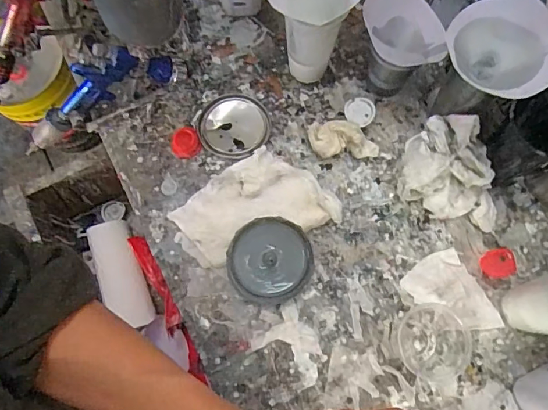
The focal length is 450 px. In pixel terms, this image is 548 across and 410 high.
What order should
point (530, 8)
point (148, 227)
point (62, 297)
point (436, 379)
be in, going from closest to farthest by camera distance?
point (62, 297) < point (530, 8) < point (436, 379) < point (148, 227)

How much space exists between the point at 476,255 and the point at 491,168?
118 millimetres

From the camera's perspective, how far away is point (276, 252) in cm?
54.5

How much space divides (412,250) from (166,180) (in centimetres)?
34.2

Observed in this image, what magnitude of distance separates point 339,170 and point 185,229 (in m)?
0.220

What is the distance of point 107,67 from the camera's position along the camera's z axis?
0.569 metres

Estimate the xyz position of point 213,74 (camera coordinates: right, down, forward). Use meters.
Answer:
(-0.090, -0.193, 0.660)

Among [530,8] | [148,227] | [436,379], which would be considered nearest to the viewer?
[530,8]

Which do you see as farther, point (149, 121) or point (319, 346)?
point (149, 121)

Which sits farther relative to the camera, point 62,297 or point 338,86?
point 338,86

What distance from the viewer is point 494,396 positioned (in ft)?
1.729

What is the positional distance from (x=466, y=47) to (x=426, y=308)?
0.315m

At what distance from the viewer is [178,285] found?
579 millimetres

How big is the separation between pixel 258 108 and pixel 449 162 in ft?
0.888

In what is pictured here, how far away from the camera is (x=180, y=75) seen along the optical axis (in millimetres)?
625

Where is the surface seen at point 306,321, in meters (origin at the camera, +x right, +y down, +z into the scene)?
(0.040, 0.144, 0.554)

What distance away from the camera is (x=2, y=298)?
29.8cm

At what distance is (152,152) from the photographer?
63.0 centimetres

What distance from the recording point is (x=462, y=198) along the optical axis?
57.2 centimetres

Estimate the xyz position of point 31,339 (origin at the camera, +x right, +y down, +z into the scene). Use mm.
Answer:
(-164, 91, 306)

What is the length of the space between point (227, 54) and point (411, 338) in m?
0.474

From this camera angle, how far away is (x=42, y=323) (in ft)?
1.013

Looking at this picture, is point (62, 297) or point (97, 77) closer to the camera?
point (62, 297)
